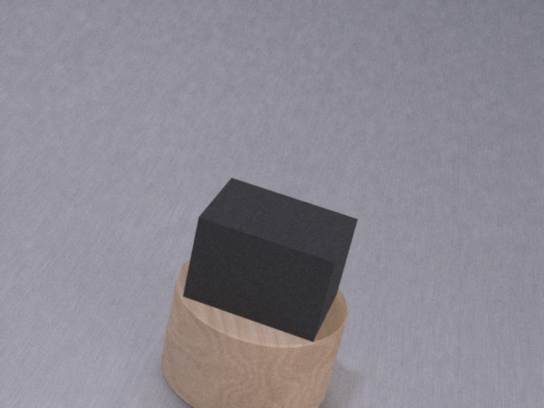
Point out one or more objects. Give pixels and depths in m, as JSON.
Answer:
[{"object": "block", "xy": [269, 257], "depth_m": 0.291}]

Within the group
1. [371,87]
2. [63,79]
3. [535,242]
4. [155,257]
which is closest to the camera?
[155,257]

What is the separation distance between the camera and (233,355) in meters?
0.296

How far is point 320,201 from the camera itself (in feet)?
1.439

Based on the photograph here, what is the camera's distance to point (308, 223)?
302 millimetres

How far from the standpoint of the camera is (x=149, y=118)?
0.474m

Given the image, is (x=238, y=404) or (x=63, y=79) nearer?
(x=238, y=404)

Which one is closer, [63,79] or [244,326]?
[244,326]

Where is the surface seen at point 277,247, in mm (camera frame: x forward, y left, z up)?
(289, -1, -12)

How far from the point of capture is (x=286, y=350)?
11.61 inches

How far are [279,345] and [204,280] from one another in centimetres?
2.8

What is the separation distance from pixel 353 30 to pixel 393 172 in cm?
18.7

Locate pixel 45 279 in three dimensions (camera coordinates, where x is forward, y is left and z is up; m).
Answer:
(0.350, 0.074, -0.025)

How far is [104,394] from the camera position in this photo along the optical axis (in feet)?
1.004

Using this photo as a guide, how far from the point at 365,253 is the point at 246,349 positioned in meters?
0.124

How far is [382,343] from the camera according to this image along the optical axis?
35.7 cm

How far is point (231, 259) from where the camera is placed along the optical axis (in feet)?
0.967

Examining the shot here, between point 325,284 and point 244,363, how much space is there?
0.105ft
